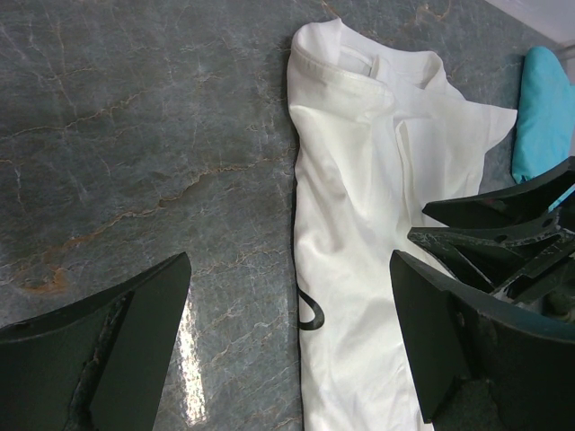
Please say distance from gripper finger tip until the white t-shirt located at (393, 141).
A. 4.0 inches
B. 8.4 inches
B
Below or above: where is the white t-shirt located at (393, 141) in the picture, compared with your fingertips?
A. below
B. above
B
